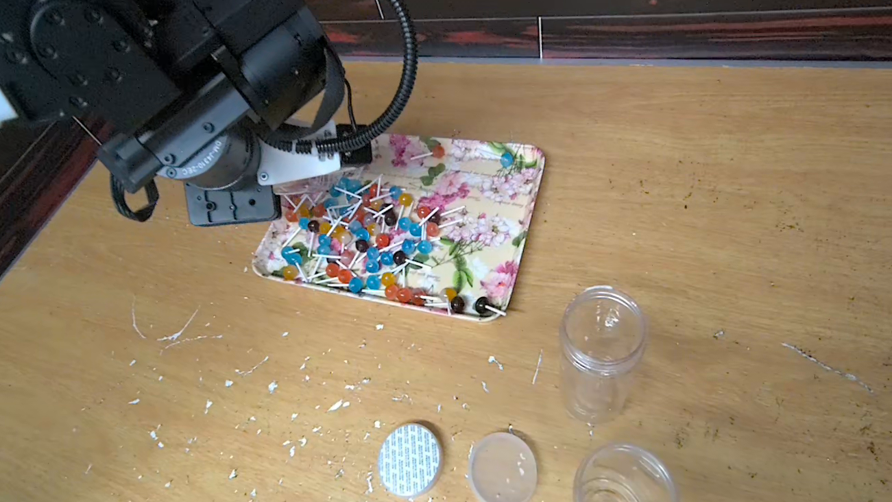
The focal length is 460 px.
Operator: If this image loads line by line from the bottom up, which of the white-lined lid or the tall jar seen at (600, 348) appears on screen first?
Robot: the white-lined lid
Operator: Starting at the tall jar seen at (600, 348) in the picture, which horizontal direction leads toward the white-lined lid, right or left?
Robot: left
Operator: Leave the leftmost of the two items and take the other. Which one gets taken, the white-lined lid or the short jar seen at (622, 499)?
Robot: the short jar
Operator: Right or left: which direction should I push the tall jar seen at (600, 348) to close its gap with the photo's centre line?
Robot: left
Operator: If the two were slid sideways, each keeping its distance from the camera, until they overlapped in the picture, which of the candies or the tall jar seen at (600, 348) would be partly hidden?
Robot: the candies
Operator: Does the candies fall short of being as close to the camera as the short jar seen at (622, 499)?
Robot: yes
